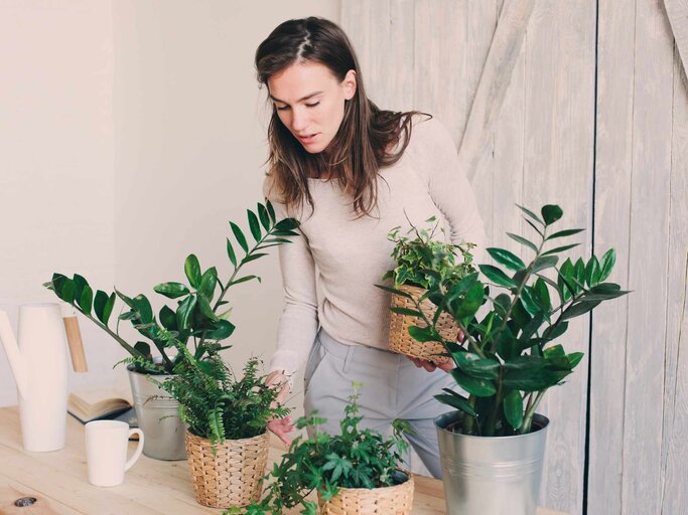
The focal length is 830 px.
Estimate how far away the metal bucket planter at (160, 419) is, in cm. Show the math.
Edges: (150, 374), (169, 461)
Real size ≈ 18.1 cm
Size in pixels = √((169 − 150)² + (461 − 374)²) = 89 px
Distance = focal length × real size / size in pixels = 830 × 18.1 / 89 = 168.8 cm
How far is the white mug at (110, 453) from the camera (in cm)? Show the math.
Edges: (114, 420), (114, 487)
Real size ≈ 12.4 cm
Size in pixels = 487 − 420 = 67 px
Distance = focal length × real size / size in pixels = 830 × 12.4 / 67 = 153.6 cm
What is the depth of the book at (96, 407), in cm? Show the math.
Edges: (67, 410), (132, 400)
Real size ≈ 15.8 cm
Size in pixels = √((132 − 67)² + (410 − 400)²) = 66 px
Distance = focal length × real size / size in pixels = 830 × 15.8 / 66 = 198.7 cm
